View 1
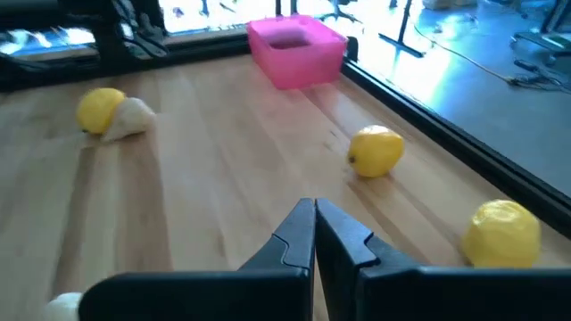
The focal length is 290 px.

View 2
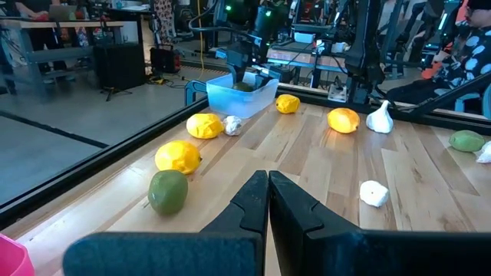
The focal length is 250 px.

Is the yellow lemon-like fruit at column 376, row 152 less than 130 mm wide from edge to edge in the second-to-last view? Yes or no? Yes.
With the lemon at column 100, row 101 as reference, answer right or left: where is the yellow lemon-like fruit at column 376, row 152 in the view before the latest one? Right.
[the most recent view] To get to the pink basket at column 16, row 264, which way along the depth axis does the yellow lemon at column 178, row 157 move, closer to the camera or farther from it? Closer.
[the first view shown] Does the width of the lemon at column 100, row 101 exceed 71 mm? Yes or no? No.
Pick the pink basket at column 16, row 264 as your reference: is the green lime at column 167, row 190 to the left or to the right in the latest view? Right.
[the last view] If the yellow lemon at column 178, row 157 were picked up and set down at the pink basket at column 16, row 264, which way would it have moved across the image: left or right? Left.
